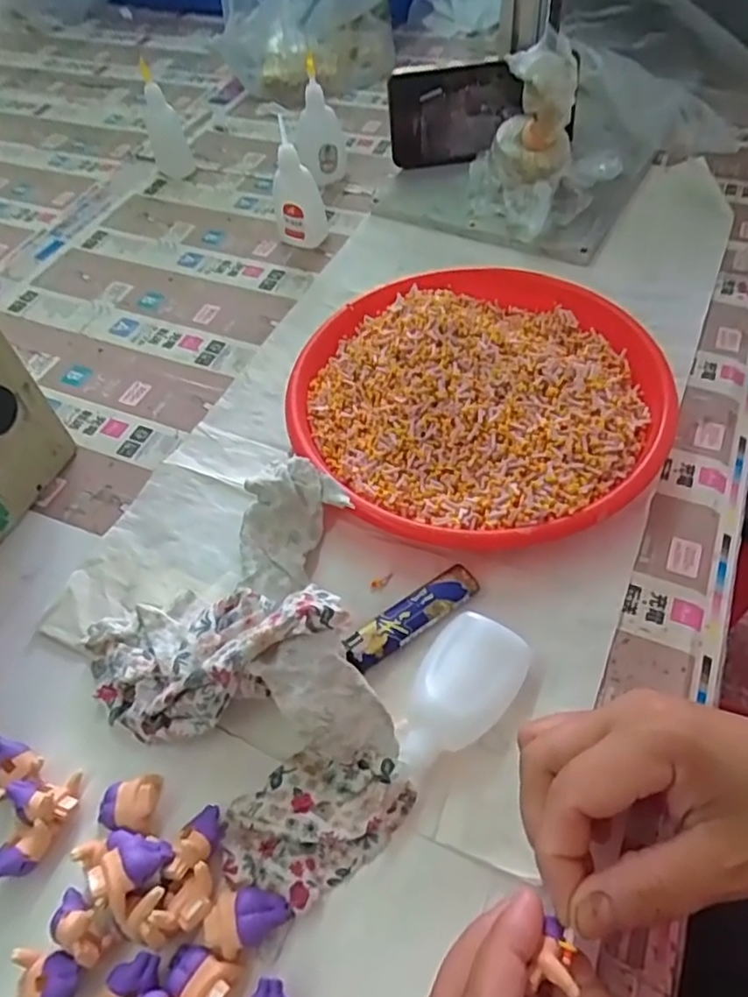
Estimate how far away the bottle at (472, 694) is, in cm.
30.9
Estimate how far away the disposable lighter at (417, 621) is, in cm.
34.3
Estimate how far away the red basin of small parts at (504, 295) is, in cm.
41.5
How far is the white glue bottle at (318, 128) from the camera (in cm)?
60.4
